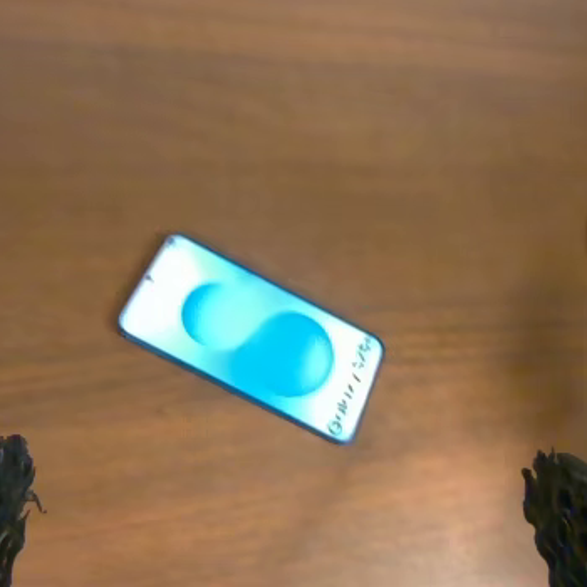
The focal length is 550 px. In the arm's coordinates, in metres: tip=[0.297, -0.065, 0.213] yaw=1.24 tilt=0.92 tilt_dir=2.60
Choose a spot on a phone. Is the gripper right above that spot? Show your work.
Phone: pixel (223, 321)
Spot straight below the gripper: (174, 517)
Offset right in the picture ≈ 0.018 m
Offset up in the picture ≈ 0.112 m
Picture right, in the arm's axes = (cos(yaw), sin(yaw)) = (cos(1.24), sin(1.24)) = (0.325, 0.946)
Picture up, in the arm's axes = (-sin(yaw), cos(yaw)) = (-0.946, 0.325)
Move = offset right * picture right + offset up * picture up = 0.018 * (0.325, 0.946) + 0.112 * (-0.946, 0.325) = (-0.100, 0.053) m
New position = tip + move = (0.297, -0.065) + (-0.100, 0.053) = (0.197, -0.012) m
Distance to move = sqrt((-0.100)^2 + 0.053^2) = 0.113 m
Lined up (within 0.02 m)? 0.113 >= 0.02, so no
